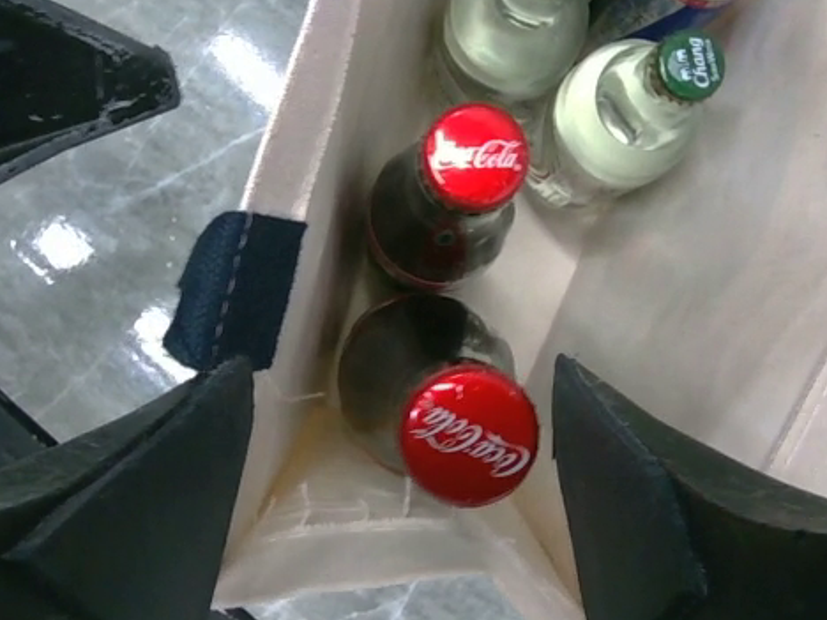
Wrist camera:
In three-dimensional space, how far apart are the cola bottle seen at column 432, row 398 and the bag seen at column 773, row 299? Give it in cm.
16.4 centimetres
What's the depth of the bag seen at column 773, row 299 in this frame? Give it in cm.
24.1 centimetres
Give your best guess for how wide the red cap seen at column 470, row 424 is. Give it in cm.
2.6 centimetres
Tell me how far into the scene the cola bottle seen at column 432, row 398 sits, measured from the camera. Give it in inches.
5.1 inches
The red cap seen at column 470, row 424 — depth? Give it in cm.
13.0 centimetres
